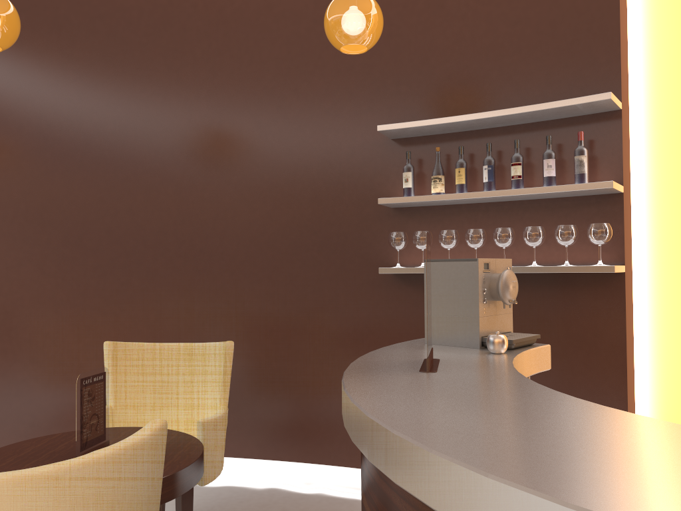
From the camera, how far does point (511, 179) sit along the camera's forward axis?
3337 mm

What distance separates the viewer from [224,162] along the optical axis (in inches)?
164

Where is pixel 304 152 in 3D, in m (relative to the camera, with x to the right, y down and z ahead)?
(-0.25, -0.70, 4.02)

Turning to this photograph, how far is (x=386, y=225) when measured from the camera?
3.82 meters

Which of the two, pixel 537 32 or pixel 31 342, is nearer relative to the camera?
pixel 537 32

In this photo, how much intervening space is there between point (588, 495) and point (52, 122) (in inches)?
177

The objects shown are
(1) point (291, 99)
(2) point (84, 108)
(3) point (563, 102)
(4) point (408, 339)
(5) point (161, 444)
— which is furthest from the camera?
(2) point (84, 108)

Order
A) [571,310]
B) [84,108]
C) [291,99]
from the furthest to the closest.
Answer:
[84,108] > [291,99] > [571,310]

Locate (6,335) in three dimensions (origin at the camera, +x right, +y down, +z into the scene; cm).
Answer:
(-244, 58, 430)

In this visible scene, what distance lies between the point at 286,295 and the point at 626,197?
2.18 meters

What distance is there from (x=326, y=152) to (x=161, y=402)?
1.89 meters

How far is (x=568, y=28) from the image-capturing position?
331 cm

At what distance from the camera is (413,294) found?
374 cm

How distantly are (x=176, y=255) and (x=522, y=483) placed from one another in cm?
368

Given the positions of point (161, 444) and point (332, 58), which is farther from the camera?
point (332, 58)

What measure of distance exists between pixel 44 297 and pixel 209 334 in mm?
1268

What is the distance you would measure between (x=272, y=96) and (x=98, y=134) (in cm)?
133

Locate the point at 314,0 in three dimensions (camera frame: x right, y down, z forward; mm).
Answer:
(-179, -1740, 4023)

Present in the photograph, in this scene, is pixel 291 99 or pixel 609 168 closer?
pixel 609 168

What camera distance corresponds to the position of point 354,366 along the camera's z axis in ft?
6.00

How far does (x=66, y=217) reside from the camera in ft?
14.1

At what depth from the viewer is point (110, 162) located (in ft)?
14.1

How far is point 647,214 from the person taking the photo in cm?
378
